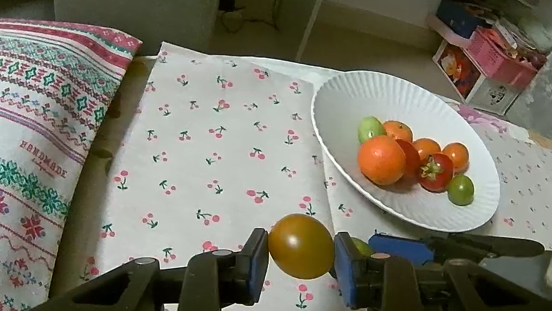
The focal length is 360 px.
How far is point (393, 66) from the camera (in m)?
1.26
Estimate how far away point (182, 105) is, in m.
0.33
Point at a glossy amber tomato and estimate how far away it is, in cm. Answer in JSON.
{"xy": [300, 247], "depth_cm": 14.0}
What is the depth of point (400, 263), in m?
0.10
